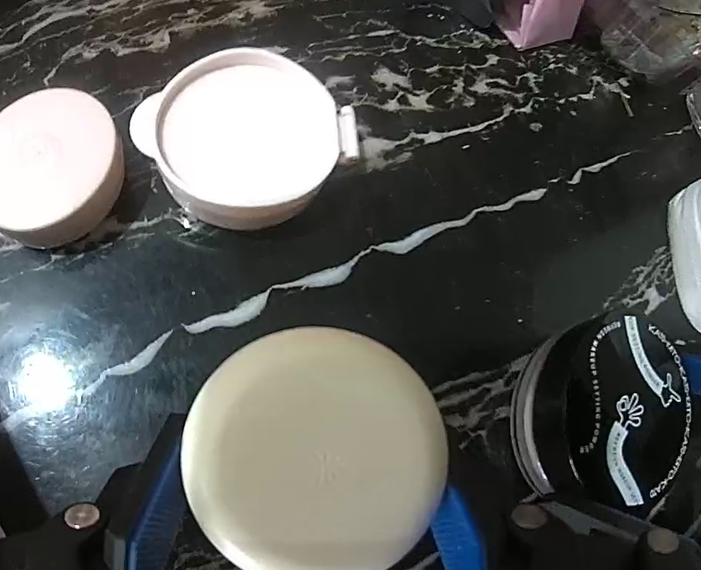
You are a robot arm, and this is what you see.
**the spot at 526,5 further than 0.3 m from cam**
Nope.

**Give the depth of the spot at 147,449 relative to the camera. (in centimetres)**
Approximately 12.4 cm.

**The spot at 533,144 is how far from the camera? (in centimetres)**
Approximately 19.2 cm.

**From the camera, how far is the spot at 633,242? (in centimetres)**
Approximately 19.5 cm.

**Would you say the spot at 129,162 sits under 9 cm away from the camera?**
Nope.

